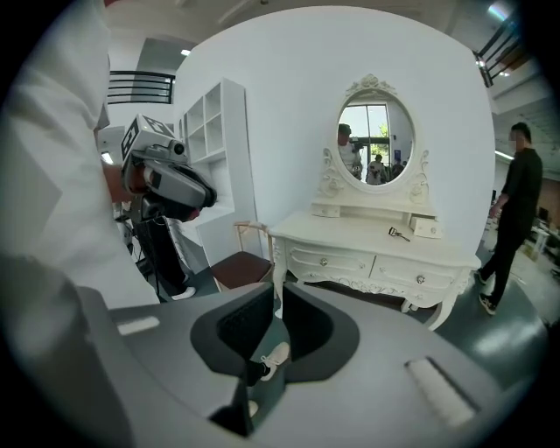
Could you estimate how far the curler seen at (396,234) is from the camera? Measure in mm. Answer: 493 mm
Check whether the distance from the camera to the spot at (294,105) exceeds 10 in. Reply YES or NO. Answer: YES
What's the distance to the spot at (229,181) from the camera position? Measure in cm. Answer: 100.7 cm
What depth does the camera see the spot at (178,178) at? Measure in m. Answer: 0.127 m
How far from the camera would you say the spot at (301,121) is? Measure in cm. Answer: 80.1 cm
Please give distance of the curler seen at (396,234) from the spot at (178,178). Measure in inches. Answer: 29.8 in
